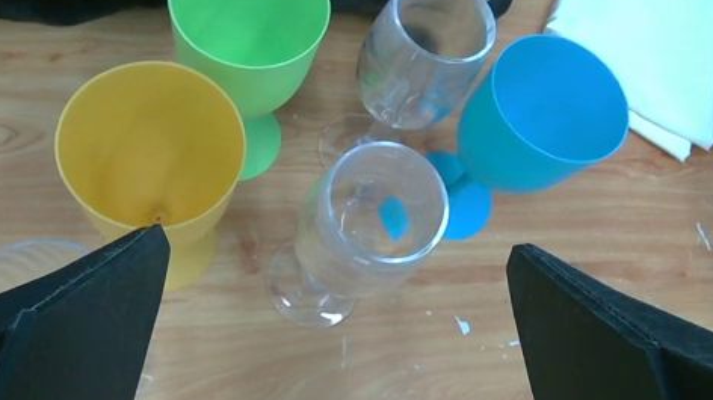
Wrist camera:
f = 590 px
Would pulling the green cup at 250,11 toward the blue cup at 546,116 mean dragging it to the left in the image?
no

Measuring x from the photo's centre, increasing to the right, is the blue cup at 546,116's horizontal error negative or positive?
positive

Drag the yellow cup at 150,139 horizontally toward the nearest side edge of the frame. Which of its sides is at the front, left or right?
left

Which side border of the image, right or left, has more space between it and the yellow cup at 150,139?
right

